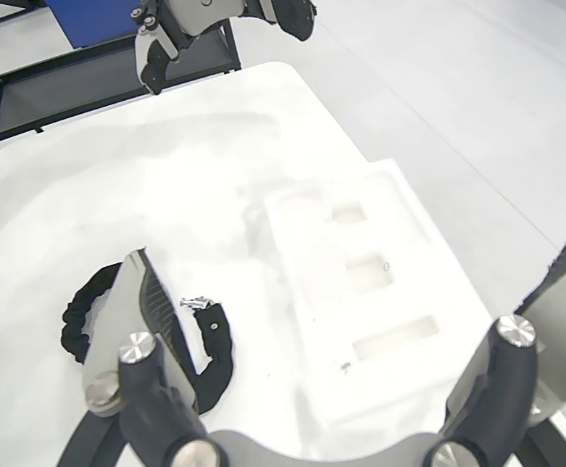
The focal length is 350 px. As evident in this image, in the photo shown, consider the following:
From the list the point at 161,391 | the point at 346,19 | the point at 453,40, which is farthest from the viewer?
the point at 346,19

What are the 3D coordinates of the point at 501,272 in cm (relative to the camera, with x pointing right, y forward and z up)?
(69.8, 101.1, -12.7)

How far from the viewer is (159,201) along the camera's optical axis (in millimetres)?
565

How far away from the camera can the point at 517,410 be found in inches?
2.34

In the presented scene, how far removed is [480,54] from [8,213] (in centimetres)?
202.3

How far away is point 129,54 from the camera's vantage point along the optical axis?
1249mm

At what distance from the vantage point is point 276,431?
369 millimetres

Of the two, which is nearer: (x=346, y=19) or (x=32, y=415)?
(x=32, y=415)

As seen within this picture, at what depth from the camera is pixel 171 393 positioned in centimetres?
8.1

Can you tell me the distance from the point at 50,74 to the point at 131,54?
0.28 metres

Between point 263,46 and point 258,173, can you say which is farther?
point 263,46

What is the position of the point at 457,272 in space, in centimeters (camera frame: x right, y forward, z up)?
(21.1, 39.6, -4.8)

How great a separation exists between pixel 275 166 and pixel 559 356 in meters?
0.52

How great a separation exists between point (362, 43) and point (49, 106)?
1.46m

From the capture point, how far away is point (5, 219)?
0.59 meters

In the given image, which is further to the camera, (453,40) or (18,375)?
(453,40)

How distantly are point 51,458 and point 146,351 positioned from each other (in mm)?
427

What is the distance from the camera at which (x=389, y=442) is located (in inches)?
13.44

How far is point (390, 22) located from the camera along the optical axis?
6.206 ft

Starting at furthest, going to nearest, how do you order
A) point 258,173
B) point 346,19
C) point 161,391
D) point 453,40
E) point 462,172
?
1. point 346,19
2. point 453,40
3. point 462,172
4. point 258,173
5. point 161,391

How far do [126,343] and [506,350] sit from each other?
91 millimetres

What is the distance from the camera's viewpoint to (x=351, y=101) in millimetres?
1542

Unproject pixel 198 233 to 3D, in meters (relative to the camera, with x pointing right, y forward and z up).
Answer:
(-0.122, 0.522, 0.000)
